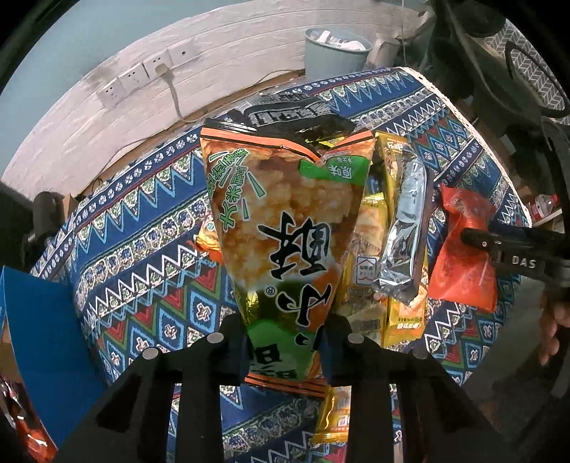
pixel (183, 71) behind pixel (350, 77) (depth) (millimetres): 255
farther from viewpoint pixel (212, 92) vs pixel (340, 189): pixel (212, 92)
pixel (350, 77) distance from pixel (396, 200) (millimetres): 213
